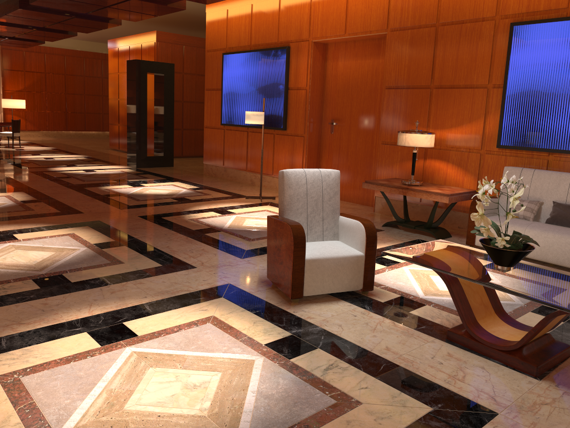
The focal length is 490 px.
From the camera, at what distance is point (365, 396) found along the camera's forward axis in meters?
2.54

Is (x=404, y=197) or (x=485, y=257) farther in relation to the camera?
(x=404, y=197)

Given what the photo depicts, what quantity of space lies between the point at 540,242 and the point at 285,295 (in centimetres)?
282

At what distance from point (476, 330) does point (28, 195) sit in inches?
272

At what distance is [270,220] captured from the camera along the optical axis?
160 inches

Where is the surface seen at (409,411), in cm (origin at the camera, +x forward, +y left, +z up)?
(243, -62, -107)

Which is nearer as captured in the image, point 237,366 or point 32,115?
point 237,366

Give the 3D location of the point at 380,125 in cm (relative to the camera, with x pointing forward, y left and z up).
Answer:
(732, -142, 102)

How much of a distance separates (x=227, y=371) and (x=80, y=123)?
21461 mm

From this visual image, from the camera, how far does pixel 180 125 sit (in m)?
14.4

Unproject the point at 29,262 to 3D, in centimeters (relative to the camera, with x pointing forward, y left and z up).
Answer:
(442, 229, -61)

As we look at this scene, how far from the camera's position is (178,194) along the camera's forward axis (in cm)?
829

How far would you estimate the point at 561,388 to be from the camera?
2704 mm

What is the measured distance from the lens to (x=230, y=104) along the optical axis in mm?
9942

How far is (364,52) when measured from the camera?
25.8 ft

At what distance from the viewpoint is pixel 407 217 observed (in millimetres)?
6517

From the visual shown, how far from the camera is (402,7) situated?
22.5ft

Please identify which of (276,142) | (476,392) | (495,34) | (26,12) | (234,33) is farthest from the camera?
(26,12)

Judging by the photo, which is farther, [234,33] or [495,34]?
[234,33]

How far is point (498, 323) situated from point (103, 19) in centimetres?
1078

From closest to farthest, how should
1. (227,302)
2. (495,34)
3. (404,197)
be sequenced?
(227,302), (495,34), (404,197)

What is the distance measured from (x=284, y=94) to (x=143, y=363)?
21.6 feet

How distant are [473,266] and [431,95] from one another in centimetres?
394
